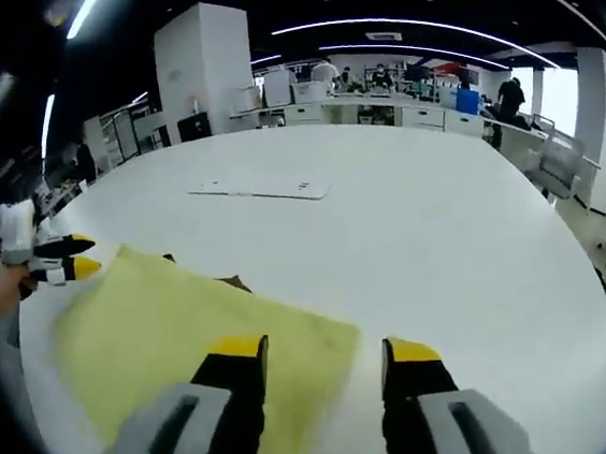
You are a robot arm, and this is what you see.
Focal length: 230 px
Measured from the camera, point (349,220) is 275 mm away.
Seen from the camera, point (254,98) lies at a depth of 2244 mm.
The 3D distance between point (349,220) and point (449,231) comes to 126 mm.
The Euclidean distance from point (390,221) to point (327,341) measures 171 mm.
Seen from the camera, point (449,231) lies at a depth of 230 mm.
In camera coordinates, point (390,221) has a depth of 261 mm.
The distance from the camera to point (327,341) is 147 mm.
